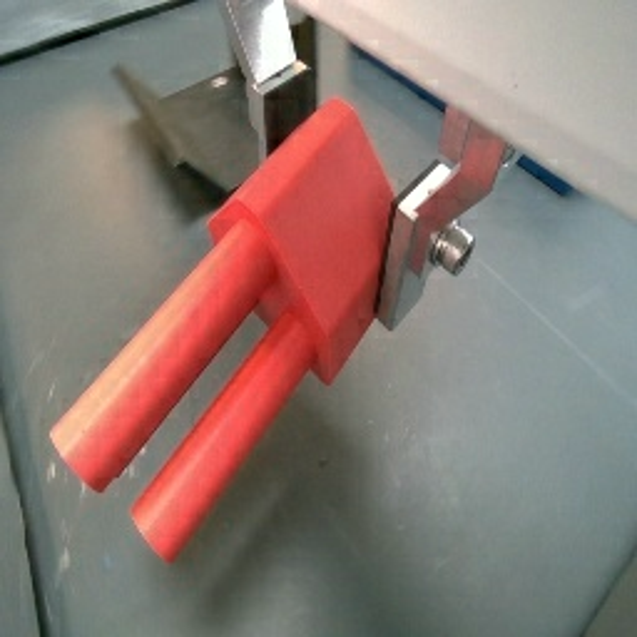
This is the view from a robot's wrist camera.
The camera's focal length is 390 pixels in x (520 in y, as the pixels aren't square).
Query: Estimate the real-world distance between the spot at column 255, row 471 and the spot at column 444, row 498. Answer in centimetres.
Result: 8.3
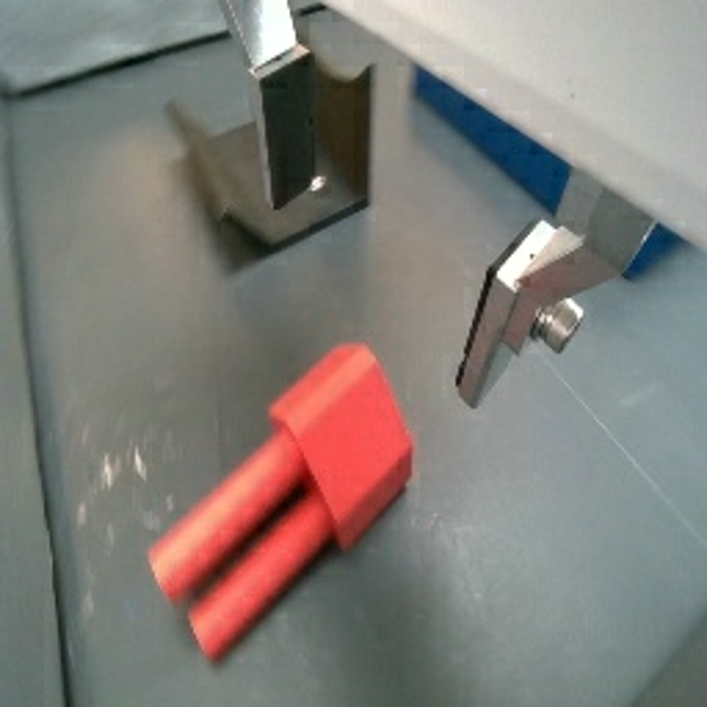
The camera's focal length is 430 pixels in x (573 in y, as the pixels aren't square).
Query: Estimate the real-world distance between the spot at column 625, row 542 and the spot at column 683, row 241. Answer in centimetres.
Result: 18.9
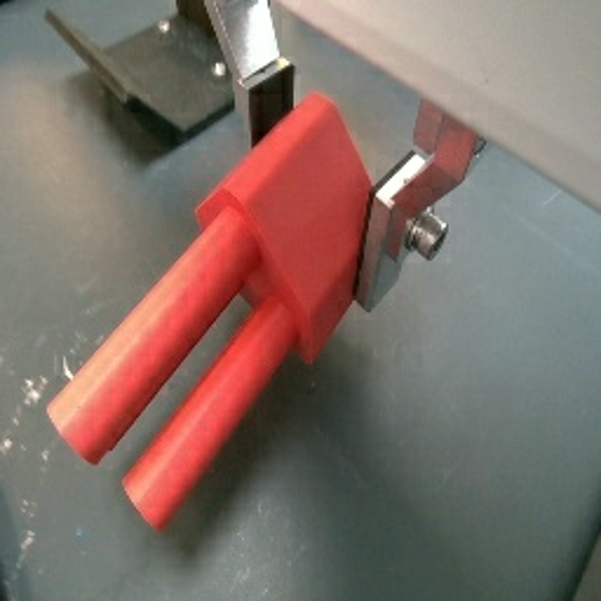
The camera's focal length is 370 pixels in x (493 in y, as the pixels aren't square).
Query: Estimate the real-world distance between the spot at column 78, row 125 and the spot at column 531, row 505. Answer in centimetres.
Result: 30.2
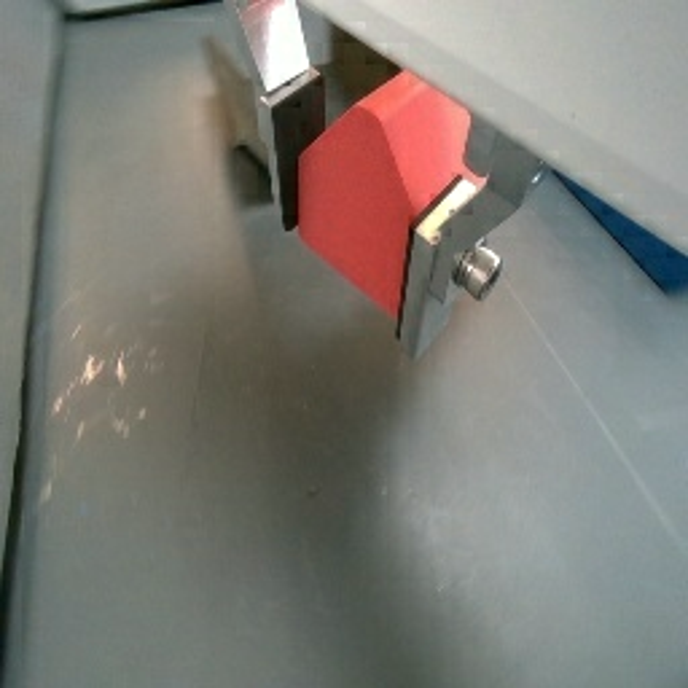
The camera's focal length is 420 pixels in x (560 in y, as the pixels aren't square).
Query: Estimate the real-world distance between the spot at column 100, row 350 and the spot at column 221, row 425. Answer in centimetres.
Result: 7.5
